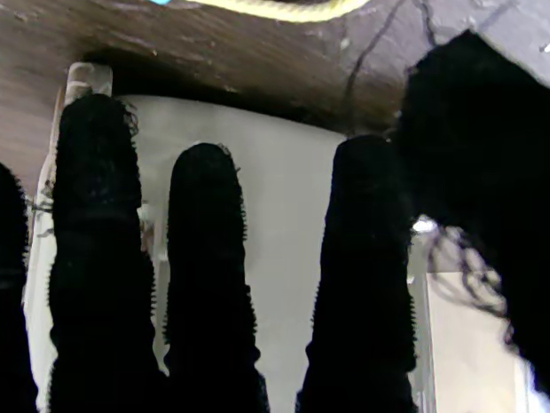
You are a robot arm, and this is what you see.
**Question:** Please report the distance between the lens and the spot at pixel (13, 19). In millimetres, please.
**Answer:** about 164 mm

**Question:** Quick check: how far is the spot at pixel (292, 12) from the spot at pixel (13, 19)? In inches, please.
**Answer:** about 4.0 in

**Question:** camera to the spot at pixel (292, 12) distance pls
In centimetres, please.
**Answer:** about 16.5 cm

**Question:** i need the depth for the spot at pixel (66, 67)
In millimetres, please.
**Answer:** about 202 mm

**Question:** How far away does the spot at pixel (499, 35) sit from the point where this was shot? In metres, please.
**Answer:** about 0.200 m

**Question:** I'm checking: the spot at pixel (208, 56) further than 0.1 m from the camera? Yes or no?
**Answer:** yes

